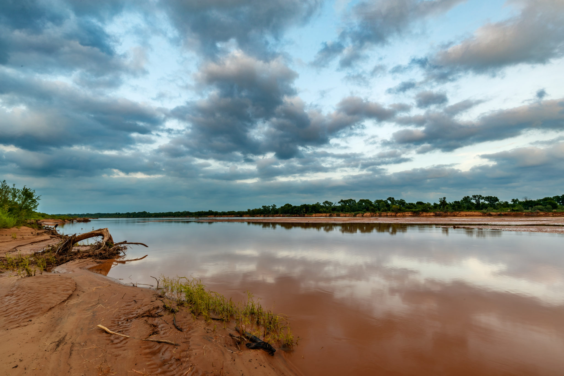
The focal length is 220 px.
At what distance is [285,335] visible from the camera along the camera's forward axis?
4.75 meters

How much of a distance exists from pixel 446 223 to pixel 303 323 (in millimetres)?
43368

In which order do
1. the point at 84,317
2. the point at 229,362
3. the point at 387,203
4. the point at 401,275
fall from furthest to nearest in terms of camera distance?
the point at 387,203
the point at 401,275
the point at 84,317
the point at 229,362

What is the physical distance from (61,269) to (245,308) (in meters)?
10.3

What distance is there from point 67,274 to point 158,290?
4323 mm

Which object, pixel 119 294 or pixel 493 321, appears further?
pixel 119 294

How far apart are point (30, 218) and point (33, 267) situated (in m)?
34.0

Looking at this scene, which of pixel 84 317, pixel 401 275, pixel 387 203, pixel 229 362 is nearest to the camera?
pixel 229 362

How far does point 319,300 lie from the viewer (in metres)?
6.72

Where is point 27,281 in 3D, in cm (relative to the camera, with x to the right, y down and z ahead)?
(-765, 283, 676)

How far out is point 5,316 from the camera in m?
4.86

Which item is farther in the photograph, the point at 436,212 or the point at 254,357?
the point at 436,212

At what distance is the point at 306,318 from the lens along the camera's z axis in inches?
221

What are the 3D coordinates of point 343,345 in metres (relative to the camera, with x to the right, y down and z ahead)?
(1.23, 3.14, 4.47)

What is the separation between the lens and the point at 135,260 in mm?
13180

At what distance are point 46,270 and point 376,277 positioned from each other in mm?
13790

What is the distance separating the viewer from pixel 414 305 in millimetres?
6277

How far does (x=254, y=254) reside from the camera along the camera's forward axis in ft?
46.0

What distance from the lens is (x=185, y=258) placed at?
13.2m

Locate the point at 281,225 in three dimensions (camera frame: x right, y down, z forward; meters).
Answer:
(-0.08, 7.26, 43.19)

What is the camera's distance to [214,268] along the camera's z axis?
10.7 meters

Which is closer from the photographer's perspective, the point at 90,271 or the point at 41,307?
the point at 41,307

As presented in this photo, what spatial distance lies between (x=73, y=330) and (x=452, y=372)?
692 cm
